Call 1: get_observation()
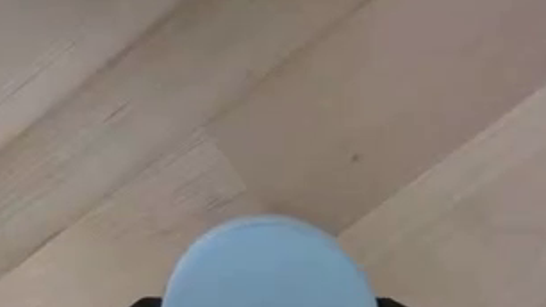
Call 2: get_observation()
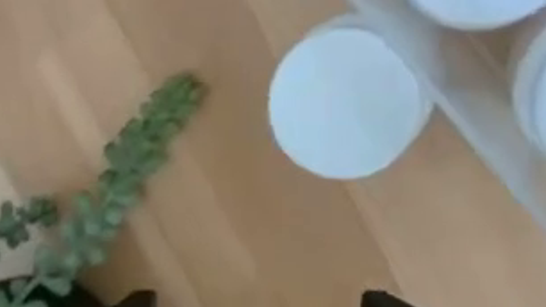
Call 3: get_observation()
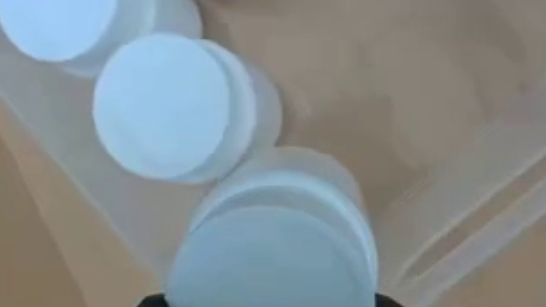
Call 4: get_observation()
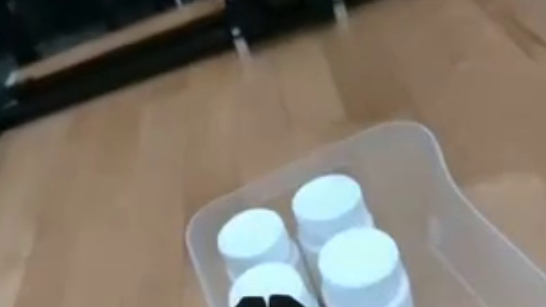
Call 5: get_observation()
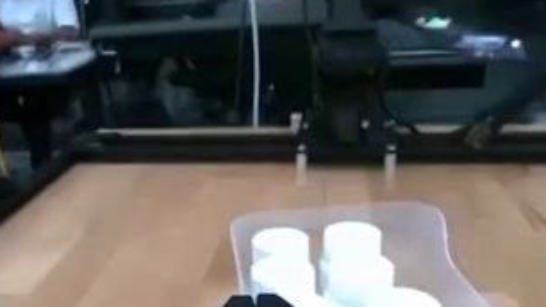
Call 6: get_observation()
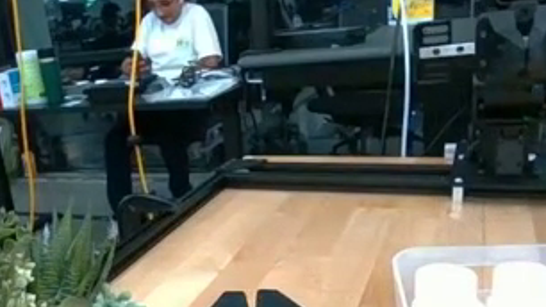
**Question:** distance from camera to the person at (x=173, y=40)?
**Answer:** 258.5 cm.

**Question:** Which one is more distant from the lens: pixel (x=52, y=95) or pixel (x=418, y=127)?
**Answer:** Pixel (x=52, y=95).

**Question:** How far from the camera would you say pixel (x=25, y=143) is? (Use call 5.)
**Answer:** 215.5 cm.

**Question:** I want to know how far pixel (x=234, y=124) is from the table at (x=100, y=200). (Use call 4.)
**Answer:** 13.9 cm.

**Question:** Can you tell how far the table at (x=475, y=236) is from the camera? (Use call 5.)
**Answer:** 54.3 cm.

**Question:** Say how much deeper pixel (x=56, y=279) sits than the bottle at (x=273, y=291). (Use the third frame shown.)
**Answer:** 13.1 cm.

